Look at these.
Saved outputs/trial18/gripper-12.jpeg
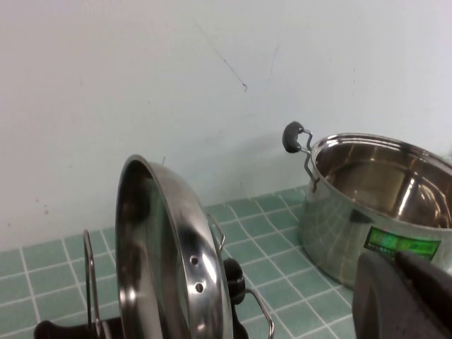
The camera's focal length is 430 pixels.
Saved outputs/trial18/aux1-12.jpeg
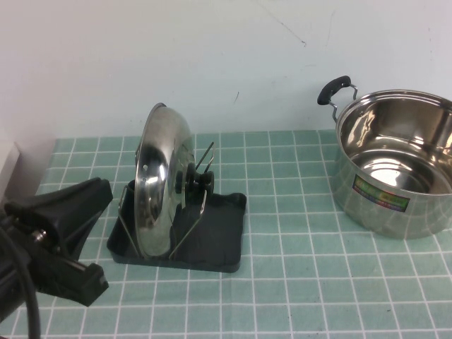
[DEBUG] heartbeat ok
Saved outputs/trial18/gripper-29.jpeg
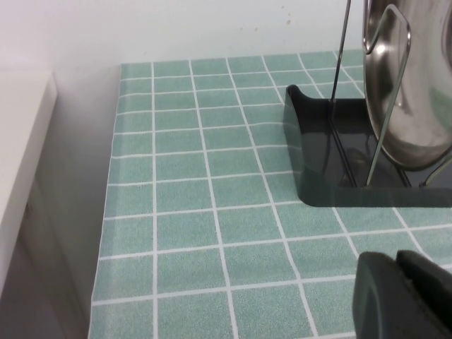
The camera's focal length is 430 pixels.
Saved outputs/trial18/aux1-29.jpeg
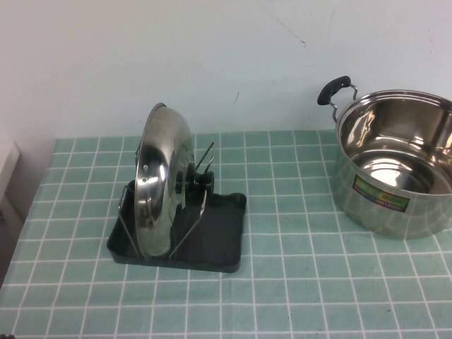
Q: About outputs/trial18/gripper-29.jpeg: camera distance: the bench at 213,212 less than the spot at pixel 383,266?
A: no
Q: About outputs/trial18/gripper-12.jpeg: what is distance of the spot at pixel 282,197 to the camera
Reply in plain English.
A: The camera sees the spot at pixel 282,197 at a depth of 74.3 centimeters.
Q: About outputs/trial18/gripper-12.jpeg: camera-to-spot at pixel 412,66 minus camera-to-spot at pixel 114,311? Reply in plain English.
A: Depth-wise, the spot at pixel 412,66 exceeds the spot at pixel 114,311 by 19.3 centimeters.
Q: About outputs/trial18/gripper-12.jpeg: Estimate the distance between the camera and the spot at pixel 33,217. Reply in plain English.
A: The estimated depth of the spot at pixel 33,217 from the camera is 53.9 centimeters.
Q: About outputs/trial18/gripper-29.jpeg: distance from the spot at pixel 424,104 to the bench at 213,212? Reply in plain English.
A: The straight-line distance between the spot at pixel 424,104 and the bench at 213,212 is 20.5 centimeters.
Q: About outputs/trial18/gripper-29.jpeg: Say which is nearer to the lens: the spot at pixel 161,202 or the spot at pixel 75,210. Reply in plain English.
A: Of the spot at pixel 161,202 and the spot at pixel 75,210, nearest the camera position is the spot at pixel 161,202.
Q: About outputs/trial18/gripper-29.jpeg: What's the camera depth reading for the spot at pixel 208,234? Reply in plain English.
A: From where the picture was taken, the spot at pixel 208,234 is about 34.6 centimeters away.
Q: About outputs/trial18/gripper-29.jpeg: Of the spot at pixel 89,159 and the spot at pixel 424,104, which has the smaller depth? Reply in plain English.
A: From the camera's viewpoint, the closer of the spot at pixel 89,159 and the spot at pixel 424,104 is the spot at pixel 424,104.
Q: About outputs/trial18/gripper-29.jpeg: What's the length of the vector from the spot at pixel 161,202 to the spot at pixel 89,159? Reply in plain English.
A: Going straight from the spot at pixel 161,202 to the spot at pixel 89,159 covers 35.5 centimeters.
